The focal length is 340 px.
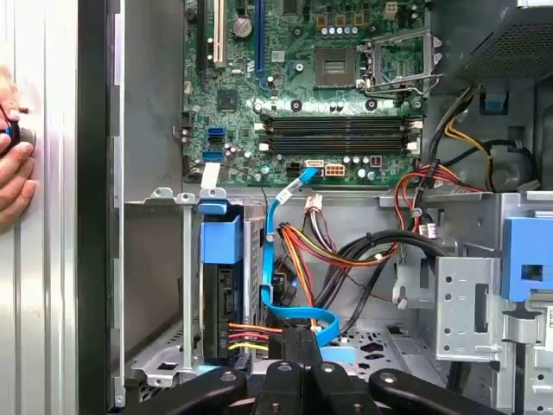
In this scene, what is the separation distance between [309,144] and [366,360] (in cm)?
20.6

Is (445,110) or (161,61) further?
(445,110)

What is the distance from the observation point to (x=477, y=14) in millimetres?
240

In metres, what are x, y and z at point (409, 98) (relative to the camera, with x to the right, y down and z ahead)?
(0.131, -0.113, 0.335)

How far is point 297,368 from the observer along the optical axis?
0.363 ft

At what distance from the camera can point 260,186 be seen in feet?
1.188

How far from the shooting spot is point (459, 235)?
0.815ft

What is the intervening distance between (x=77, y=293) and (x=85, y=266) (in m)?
0.018

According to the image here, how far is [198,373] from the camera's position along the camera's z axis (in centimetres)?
21.7

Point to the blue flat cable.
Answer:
(298, 311)

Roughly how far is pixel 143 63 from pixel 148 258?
167 mm

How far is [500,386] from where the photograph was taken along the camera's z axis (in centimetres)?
19.9

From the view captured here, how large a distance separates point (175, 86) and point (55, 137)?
0.561ft

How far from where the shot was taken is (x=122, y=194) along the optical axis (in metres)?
0.213

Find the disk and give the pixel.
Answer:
(221, 290)

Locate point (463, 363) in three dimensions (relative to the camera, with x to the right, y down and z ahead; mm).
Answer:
(117, 95, 211)

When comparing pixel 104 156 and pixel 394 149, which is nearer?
pixel 104 156

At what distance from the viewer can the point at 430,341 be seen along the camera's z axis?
309mm

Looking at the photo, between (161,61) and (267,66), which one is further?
(267,66)
